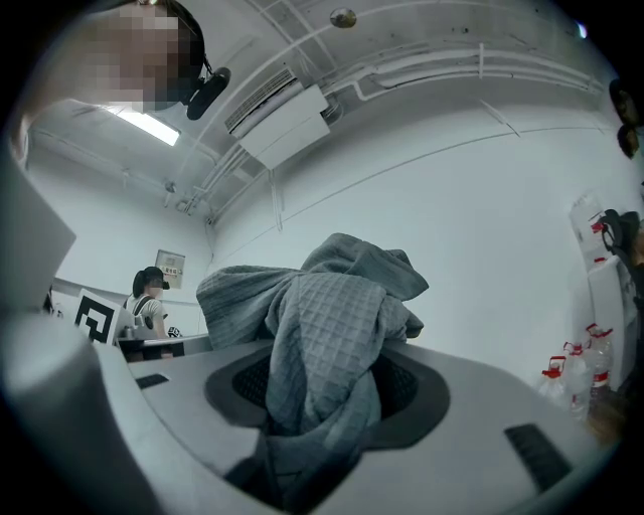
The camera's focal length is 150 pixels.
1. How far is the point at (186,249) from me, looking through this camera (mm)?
Maybe 2098 mm.
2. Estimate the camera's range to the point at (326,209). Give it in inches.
Looks like 54.2 in.
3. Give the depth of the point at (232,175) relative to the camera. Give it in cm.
197.8 cm.
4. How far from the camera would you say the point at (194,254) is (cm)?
Somewhere near 220.9 cm.
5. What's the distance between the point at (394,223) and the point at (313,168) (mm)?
They're about 1210 mm apart.
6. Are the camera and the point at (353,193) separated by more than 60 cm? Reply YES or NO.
YES.
